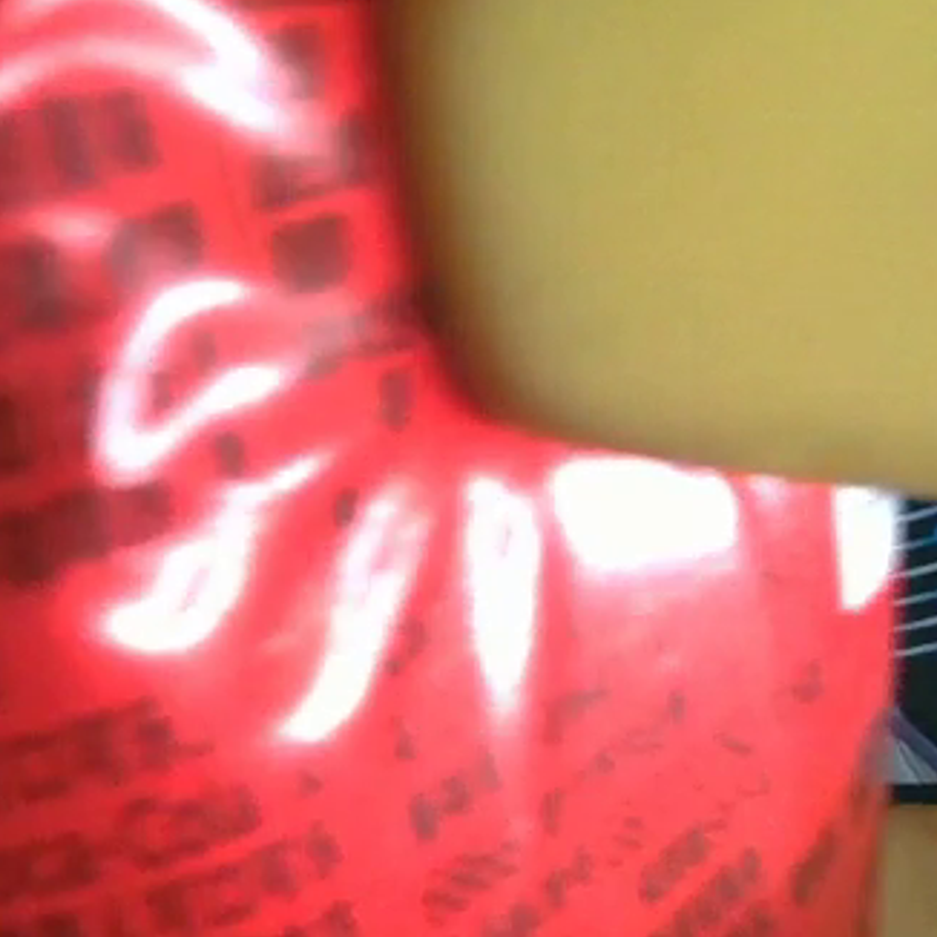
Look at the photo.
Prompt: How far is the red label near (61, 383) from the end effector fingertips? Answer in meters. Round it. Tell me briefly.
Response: The Euclidean distance from the gripper fingertips to the red label near (61, 383) is 0.06 m.

